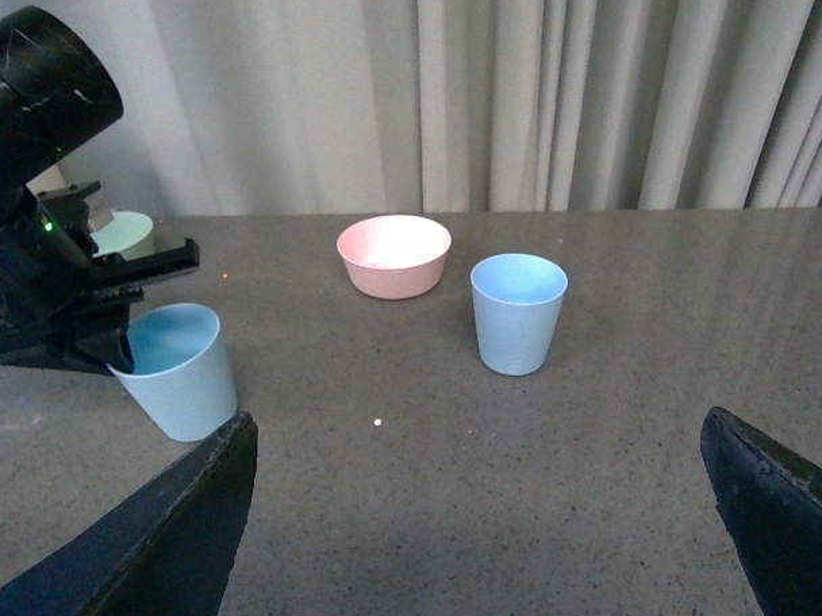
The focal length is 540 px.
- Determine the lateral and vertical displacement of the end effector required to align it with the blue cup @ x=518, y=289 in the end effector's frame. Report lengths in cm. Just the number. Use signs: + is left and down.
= -6.6, 15.9
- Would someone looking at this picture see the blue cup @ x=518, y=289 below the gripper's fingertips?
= no
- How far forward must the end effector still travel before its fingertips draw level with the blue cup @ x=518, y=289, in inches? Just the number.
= 13.6
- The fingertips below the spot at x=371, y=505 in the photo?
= no
